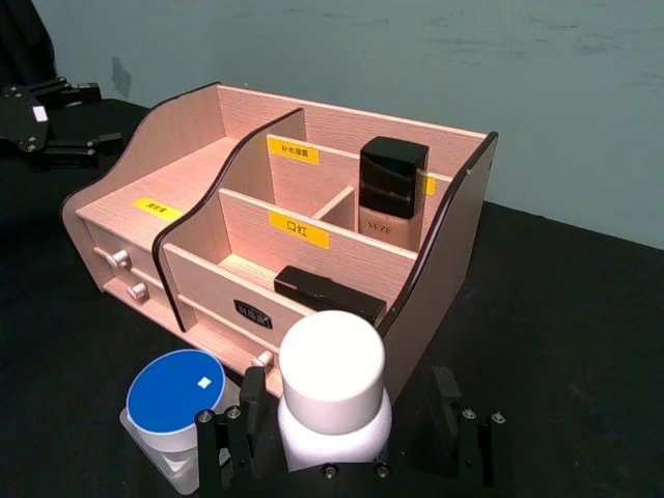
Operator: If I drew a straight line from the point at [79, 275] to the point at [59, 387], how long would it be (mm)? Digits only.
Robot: 132
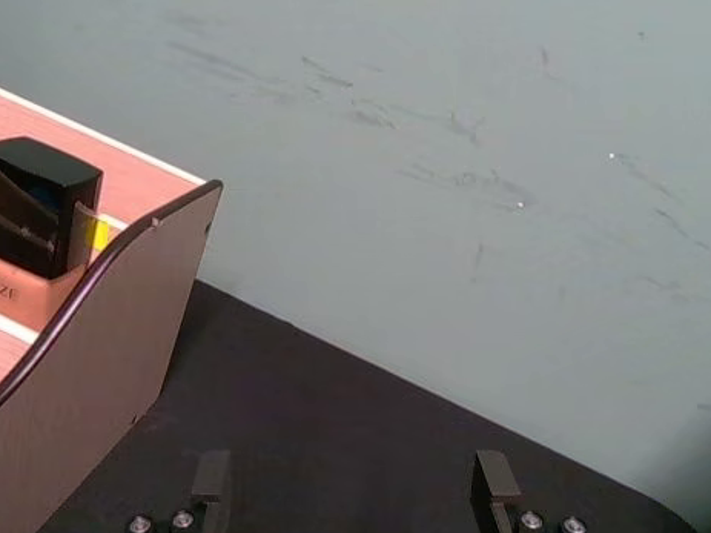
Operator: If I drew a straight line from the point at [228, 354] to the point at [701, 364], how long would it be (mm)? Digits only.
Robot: 322
